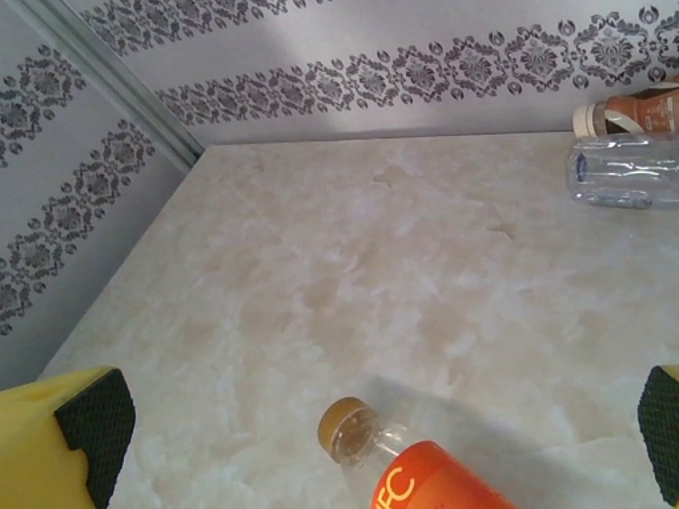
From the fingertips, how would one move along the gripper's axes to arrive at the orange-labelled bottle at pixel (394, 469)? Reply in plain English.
That's 1 centimetre right, 20 centimetres down and 13 centimetres forward.
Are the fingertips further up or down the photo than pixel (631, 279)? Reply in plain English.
In the photo, the fingertips appear further down.
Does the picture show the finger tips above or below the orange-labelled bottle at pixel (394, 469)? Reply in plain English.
In the picture, the finger tips are above the orange-labelled bottle at pixel (394, 469).
